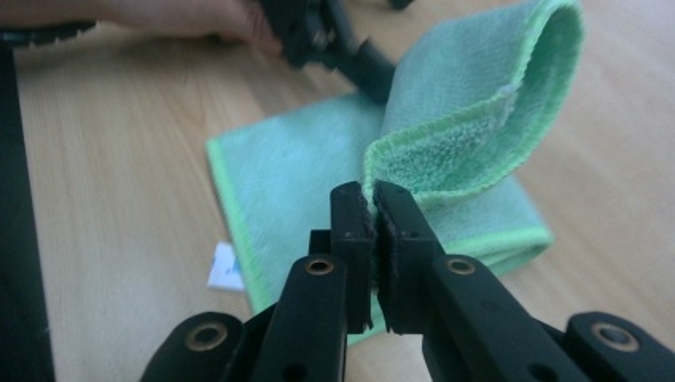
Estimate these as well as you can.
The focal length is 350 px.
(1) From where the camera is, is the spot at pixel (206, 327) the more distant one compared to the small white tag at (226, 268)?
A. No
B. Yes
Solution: A
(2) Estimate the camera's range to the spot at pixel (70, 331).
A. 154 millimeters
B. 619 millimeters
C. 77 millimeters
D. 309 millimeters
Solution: A
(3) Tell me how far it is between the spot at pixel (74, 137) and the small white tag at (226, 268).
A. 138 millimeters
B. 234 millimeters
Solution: A
